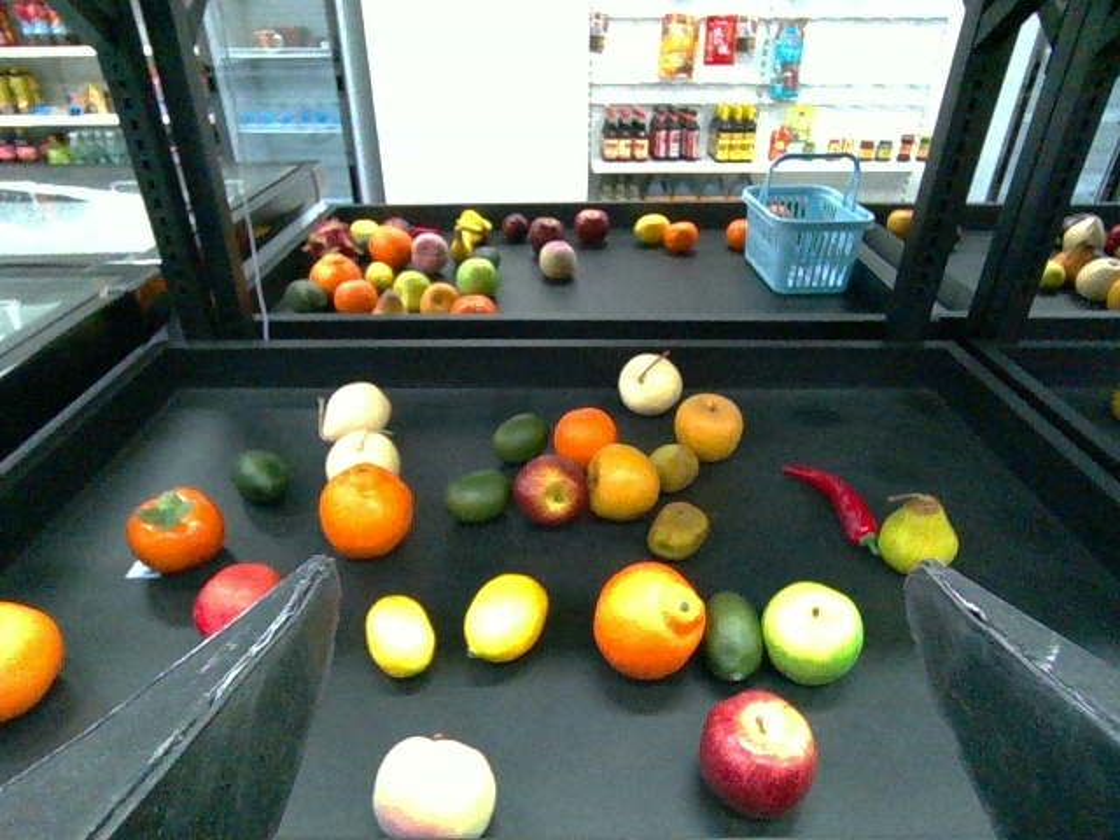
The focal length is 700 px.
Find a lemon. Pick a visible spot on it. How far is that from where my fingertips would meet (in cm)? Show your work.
Where the fingertips would meet: pixel (615, 585), depth ≈ 10.0 cm
Lemon: pixel (503, 622), depth ≈ 59.7 cm
Forward = object depth − fingertip depth = 59.7 − 10.0 = 49.7 cm
Right of the fingertips ≈ -5.7 cm
Down from the fingertips ≈ 14.3 cm
Straight-line distance = √(forward² + right² + down²) = √(49.7² + (-5.7)² + 14.3²) = 52.0 cm
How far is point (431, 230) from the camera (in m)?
1.709
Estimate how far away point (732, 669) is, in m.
0.574
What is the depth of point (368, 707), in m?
0.574
